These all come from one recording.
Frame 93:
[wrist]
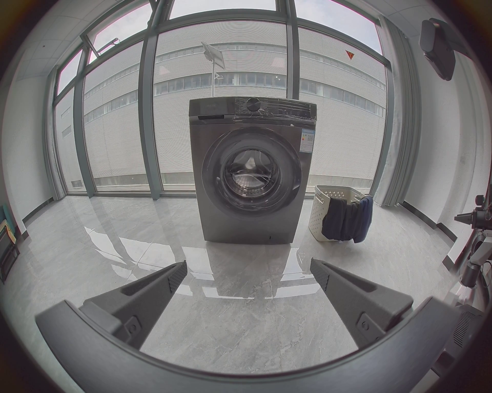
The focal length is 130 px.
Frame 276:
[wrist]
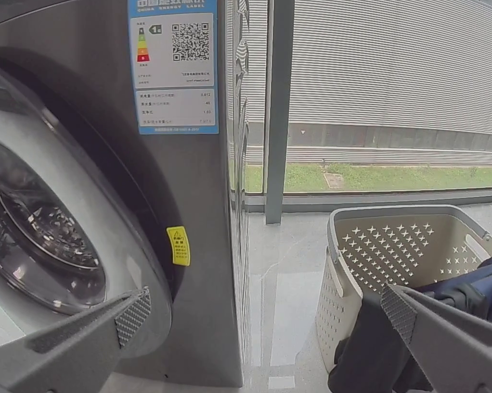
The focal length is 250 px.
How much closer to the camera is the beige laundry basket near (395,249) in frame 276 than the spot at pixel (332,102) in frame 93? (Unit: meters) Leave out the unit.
0.504
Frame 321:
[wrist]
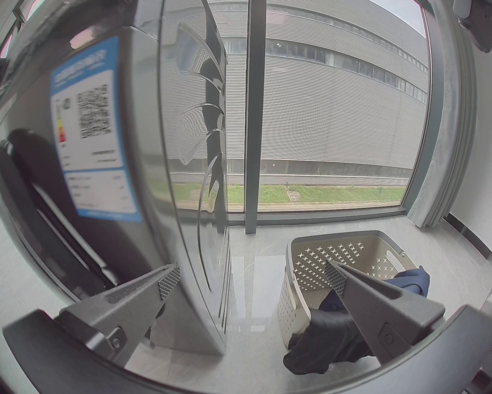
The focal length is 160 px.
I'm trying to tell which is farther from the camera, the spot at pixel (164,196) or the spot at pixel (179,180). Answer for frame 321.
spot at pixel (179,180)
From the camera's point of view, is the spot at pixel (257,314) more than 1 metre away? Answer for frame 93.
No
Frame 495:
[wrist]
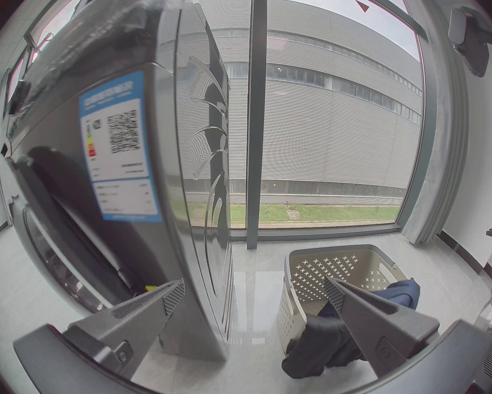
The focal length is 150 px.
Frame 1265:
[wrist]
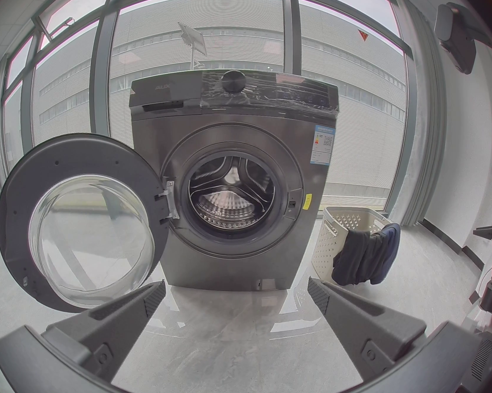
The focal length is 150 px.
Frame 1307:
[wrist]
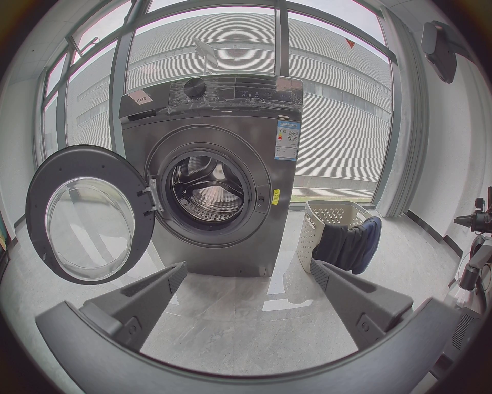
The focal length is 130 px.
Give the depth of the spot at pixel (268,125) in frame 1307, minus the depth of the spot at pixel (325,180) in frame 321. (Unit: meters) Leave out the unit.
-0.634
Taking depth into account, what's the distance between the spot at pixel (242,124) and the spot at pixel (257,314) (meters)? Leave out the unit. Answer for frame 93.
0.828
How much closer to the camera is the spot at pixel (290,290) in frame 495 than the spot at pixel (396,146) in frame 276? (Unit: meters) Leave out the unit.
0.709
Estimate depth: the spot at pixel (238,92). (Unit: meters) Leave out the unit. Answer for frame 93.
1.070
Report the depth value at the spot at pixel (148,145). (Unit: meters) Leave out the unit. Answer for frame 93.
1.172
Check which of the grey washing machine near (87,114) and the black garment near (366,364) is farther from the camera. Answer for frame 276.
black garment
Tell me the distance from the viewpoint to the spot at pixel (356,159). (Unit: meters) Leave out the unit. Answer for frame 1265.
1.275
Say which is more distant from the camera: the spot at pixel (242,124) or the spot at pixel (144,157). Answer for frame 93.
spot at pixel (144,157)
